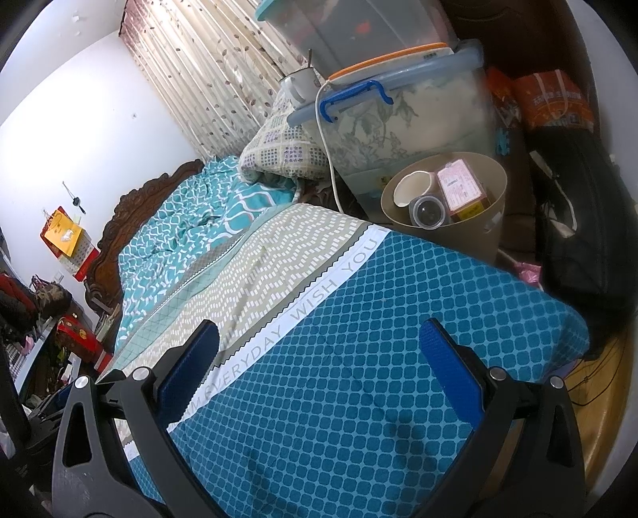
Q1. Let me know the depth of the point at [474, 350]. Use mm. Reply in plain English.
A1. The point at [474, 350] sits 151 millimetres from the camera.

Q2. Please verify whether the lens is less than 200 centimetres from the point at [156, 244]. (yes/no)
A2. yes

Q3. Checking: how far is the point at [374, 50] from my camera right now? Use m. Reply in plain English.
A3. In camera coordinates, the point at [374, 50] has a depth of 0.352 metres.

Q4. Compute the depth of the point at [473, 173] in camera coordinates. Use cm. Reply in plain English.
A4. Looking through the camera, the point at [473, 173] is about 28.6 centimetres away.

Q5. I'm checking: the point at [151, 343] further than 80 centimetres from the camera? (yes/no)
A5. no

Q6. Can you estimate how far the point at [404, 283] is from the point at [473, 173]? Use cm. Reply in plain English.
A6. The distance separating the point at [473, 173] and the point at [404, 283] is roughly 20.2 centimetres.

